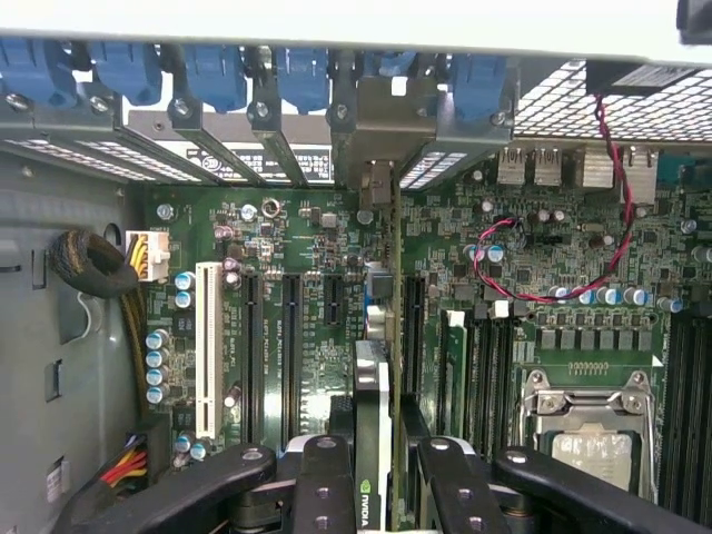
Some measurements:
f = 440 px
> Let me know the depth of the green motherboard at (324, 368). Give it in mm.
Roughly 226 mm
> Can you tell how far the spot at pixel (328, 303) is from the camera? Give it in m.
Roughly 0.22 m
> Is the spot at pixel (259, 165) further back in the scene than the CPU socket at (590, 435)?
No
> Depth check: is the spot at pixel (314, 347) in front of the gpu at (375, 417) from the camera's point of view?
No
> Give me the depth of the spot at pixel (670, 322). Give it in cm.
Roughly 23 cm
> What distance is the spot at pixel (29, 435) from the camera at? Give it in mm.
Roughly 152 mm
